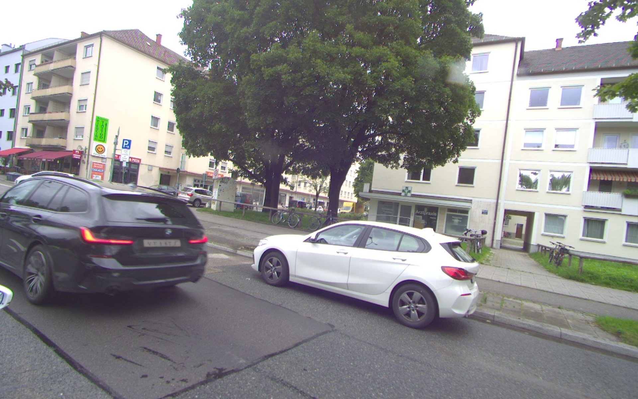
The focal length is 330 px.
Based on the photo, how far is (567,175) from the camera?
23010 millimetres

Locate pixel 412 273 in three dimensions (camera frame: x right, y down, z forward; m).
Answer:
(1.38, 0.93, 4.92)

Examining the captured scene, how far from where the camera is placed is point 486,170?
25.5m

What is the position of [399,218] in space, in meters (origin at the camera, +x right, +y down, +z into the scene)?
(6.88, 0.88, 28.61)

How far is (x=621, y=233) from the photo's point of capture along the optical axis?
842 inches

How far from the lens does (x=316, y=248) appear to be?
5.81 meters

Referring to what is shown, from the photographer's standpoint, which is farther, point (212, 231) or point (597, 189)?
point (597, 189)

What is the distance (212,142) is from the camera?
770 inches

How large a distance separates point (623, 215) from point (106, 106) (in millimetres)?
44263

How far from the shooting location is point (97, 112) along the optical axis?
107ft

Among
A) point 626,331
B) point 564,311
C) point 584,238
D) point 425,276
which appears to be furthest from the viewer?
point 584,238

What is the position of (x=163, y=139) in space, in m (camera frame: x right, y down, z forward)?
(-18.63, -7.83, 38.88)

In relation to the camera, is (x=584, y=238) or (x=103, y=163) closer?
(x=584, y=238)

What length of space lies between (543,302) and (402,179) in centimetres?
2204

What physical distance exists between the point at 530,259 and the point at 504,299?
1332 cm

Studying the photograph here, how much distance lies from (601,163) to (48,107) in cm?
5289

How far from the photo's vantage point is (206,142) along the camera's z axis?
21.0 meters

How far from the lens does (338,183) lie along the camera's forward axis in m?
17.0

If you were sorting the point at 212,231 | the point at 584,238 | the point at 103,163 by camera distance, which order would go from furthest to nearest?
1. the point at 103,163
2. the point at 584,238
3. the point at 212,231

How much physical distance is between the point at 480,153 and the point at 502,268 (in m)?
17.0

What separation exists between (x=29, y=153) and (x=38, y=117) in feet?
16.0

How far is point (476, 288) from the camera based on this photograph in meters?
5.25

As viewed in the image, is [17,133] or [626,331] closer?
[626,331]
